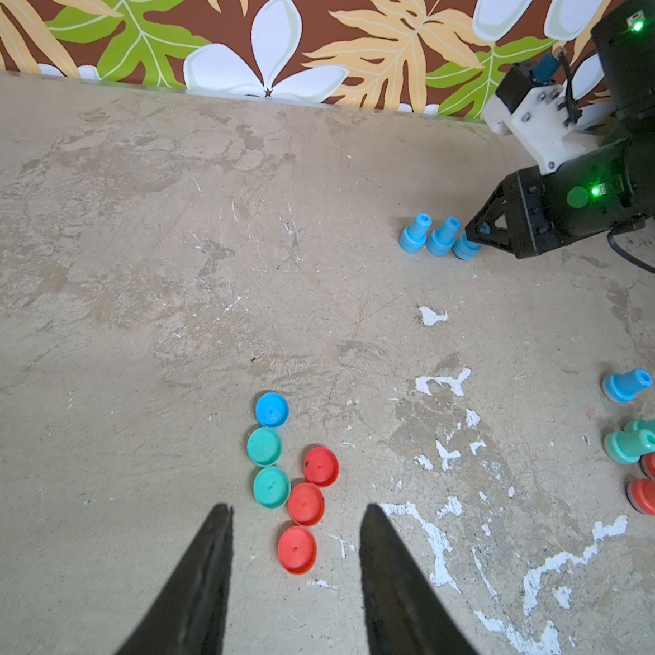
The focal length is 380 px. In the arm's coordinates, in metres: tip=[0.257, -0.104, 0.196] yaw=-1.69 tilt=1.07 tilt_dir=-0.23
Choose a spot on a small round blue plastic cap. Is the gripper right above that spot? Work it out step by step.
Small round blue plastic cap: pixel (272, 407)
Where the gripper would land: (243, 562)
Gap right in the image: about 0.016 m
Gap up in the image: about 0.098 m
Image right, in the arm's axes = (cos(yaw), sin(yaw)) = (cos(-1.69), sin(-1.69)) = (-0.119, -0.993)
Image up, in the arm's axes = (-sin(yaw), cos(yaw)) = (0.993, -0.119)
Move = gap right * image right + gap up * image up = 0.016 * (-0.119, -0.993) + 0.098 * (0.993, -0.119) = (0.095, -0.028) m
Goal = tip + move = (0.257, -0.104) + (0.095, -0.028) = (0.352, -0.132) m
Length of the move = sqrt(0.095^2 + (-0.028)^2) = 0.099 m
Lined up (within 0.02 m)? 0.099 >= 0.02, so no
